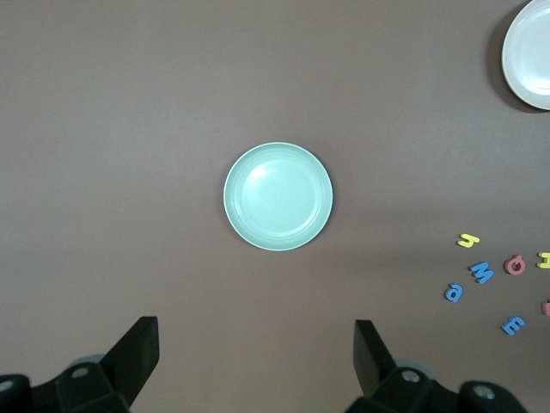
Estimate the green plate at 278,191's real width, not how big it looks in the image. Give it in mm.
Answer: 199 millimeters
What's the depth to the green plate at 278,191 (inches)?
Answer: 24.8 inches
